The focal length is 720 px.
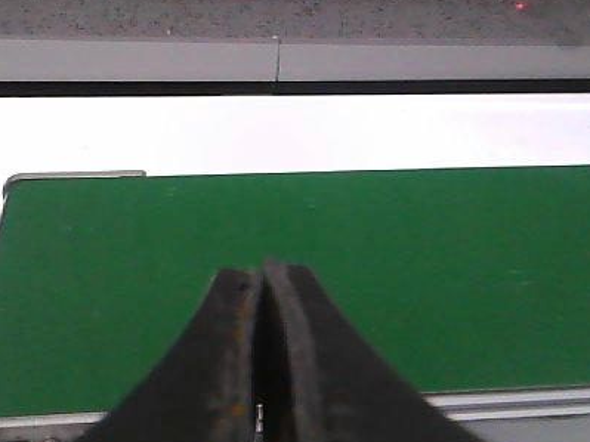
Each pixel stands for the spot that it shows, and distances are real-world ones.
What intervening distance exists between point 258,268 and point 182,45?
1.574 feet

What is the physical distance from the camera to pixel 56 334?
33.4 centimetres

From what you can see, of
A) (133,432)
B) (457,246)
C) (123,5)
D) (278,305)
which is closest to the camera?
(133,432)

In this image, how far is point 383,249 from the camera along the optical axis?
1.282 feet

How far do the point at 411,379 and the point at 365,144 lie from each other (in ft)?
0.878

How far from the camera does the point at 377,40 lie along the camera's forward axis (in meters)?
0.580

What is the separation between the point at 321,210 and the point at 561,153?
0.853 ft

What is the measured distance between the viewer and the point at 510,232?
0.407 meters

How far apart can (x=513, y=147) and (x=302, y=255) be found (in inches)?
10.61

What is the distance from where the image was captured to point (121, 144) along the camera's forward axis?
0.545m

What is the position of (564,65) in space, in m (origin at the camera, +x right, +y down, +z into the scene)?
(0.231, -0.134, 0.629)

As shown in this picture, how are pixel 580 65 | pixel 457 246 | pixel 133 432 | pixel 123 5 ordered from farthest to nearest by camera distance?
pixel 580 65
pixel 123 5
pixel 457 246
pixel 133 432

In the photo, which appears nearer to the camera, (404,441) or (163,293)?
(404,441)

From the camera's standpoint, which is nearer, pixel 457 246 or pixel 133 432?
pixel 133 432

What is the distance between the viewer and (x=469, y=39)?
58.6cm

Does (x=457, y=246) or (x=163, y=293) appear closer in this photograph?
(x=163, y=293)

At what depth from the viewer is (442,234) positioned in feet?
1.320

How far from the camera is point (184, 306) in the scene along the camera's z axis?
1.158 ft

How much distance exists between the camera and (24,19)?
0.533 m

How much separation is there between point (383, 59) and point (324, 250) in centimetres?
27.0

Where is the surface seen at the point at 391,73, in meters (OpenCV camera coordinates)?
(0.082, -0.126, 0.615)

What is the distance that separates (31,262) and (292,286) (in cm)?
28.8

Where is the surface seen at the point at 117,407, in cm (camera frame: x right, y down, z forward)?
(-1.8, 1.9, 7.5)
